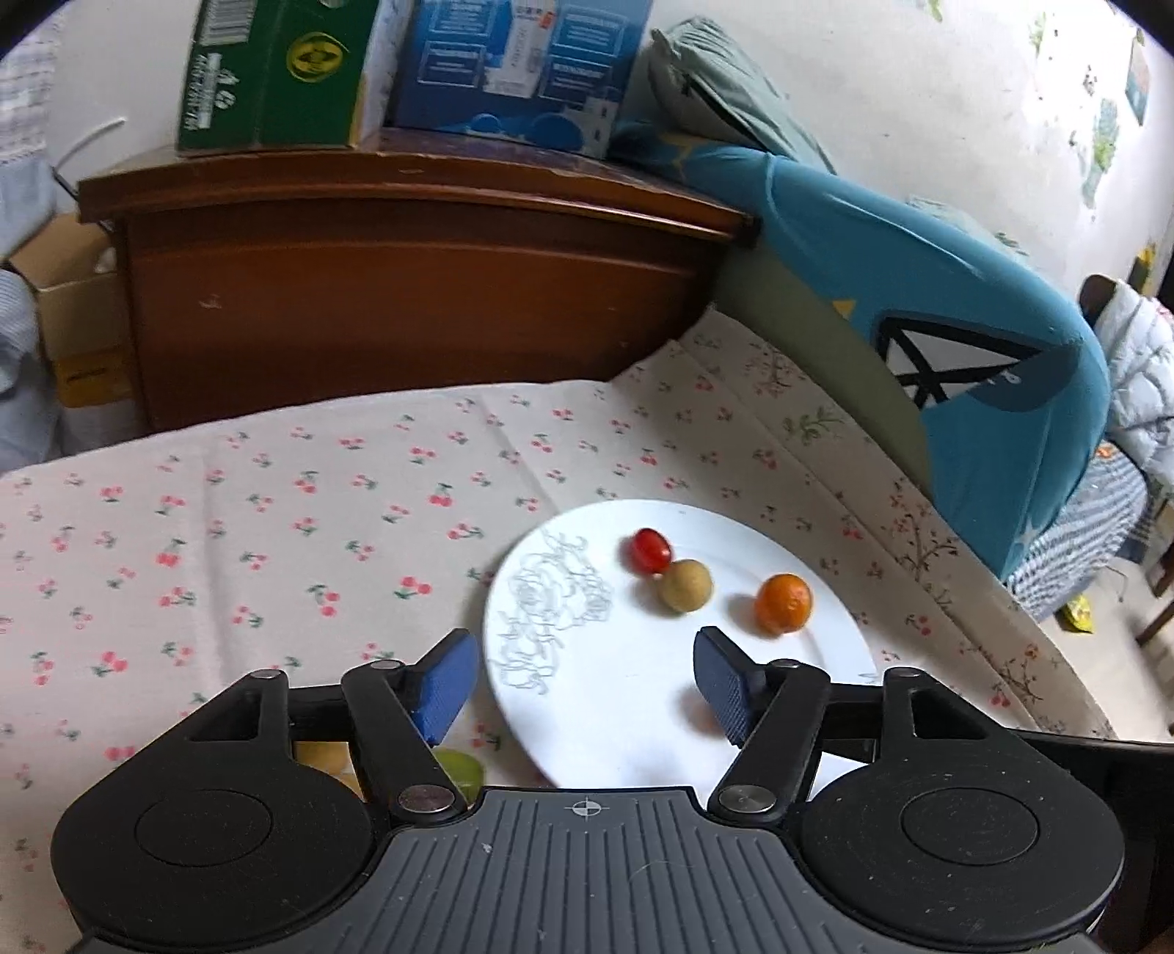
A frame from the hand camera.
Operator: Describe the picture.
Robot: A black gripper with blue finger pads reaches toward a white plate holding small round fruits on a cherry-patterned cloth, with brown wooden furniture and boxes behind it.
Operator: I'm curious how wide the red cherry tomato at 651,549 is. [centimeters] Return JSON.
Robot: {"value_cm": 2.4}
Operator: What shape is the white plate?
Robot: Round
Operator: Please give distance of the brown round fruit at 687,585 from the red cherry tomato at 651,549. [centimeters] Return JSON.
Robot: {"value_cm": 2.9}
Operator: Determine the distance from the dark wooden headboard at 411,294 to the white plate at 622,718. [centimeters] Return JSON.
Robot: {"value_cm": 29.3}
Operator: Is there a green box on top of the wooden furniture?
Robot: Yes, a green box is sitting on top of it.
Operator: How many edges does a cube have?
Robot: Twelve edges
